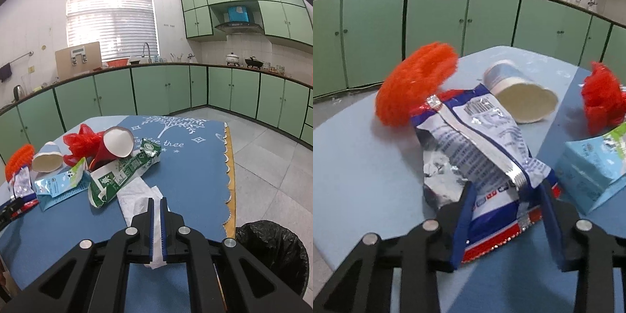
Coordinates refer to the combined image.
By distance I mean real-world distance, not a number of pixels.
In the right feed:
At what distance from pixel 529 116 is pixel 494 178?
0.129 meters

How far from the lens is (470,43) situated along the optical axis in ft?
4.576

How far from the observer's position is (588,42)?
1737 millimetres

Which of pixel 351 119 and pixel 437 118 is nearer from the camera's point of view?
pixel 437 118

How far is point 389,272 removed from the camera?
0.071 metres

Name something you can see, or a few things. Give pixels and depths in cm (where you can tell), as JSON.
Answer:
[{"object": "orange foam net", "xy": [415, 85]}, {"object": "red plastic bag", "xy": [604, 98], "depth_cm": 18.5}, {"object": "light-blue carton", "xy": [600, 162]}]

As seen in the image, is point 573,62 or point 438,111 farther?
point 573,62

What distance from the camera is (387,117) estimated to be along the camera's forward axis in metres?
0.186

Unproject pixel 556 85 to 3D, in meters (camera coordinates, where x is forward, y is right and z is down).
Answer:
(0.323, 0.149, -0.124)

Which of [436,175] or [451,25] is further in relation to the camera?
[451,25]

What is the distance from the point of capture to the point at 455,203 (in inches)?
3.89

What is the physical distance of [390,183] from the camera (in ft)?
0.506

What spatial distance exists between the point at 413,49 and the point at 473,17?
1.627 feet

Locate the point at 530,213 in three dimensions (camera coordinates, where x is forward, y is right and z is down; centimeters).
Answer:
(11.9, 3.6, 3.6)

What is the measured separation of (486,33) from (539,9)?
1.760 feet

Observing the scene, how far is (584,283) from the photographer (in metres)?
0.049

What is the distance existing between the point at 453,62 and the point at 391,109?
0.083m

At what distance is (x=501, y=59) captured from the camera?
16.06 inches
